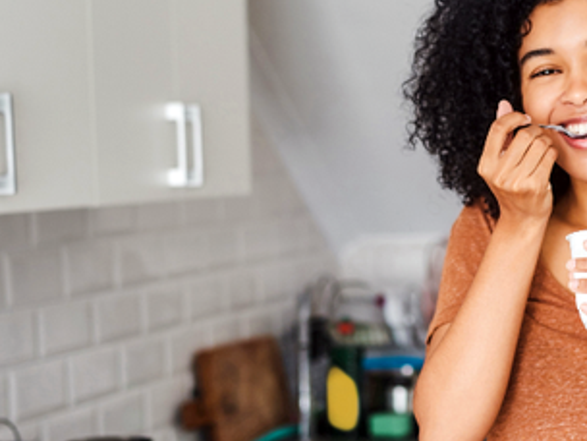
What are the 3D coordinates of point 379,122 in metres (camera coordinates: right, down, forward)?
(0.21, -0.24, 3.19)

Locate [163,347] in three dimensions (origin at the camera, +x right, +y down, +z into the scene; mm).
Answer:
(-263, 258, 2733)

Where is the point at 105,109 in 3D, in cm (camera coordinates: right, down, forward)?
(-26, -15, 186)

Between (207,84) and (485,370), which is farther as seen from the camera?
(207,84)

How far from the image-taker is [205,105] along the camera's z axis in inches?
85.1

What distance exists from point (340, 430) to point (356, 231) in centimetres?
62

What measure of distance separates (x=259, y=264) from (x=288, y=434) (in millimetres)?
411

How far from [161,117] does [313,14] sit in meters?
0.99

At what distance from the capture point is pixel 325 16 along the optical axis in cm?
294

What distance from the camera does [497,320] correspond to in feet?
4.33

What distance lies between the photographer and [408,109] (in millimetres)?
3032

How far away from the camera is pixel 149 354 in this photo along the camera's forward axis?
2.68 m

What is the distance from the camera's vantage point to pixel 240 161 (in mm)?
2297

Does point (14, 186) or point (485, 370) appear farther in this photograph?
point (14, 186)

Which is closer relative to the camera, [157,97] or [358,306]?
[157,97]

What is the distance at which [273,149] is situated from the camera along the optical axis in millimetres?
3250

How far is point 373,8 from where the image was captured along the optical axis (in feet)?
9.51

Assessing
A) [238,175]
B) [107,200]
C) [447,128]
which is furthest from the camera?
[238,175]

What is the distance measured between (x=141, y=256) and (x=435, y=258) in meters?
1.03

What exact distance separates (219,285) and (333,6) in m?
0.66

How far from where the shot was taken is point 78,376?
7.97ft

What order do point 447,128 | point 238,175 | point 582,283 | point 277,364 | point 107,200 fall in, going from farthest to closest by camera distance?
point 277,364 > point 238,175 > point 107,200 > point 447,128 > point 582,283

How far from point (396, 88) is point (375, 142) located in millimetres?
206
